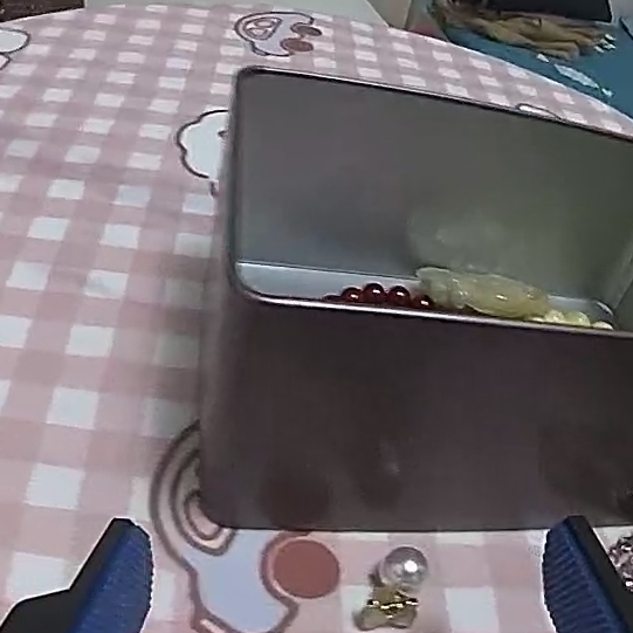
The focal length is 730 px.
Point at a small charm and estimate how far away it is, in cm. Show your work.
Position in the image: (398, 578)
Edges: (382, 627), (411, 546)
Apparent span = √((411 − 382)² + (627 − 546)²) = 86 px
Actual span ≈ 1.9 cm
Distance = focal length × actual span ÷ apparent span = 730 × 1.9 ÷ 86 = 16.1 cm
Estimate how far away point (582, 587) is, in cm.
10.0
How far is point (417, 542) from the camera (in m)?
0.170
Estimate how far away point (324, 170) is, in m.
0.205
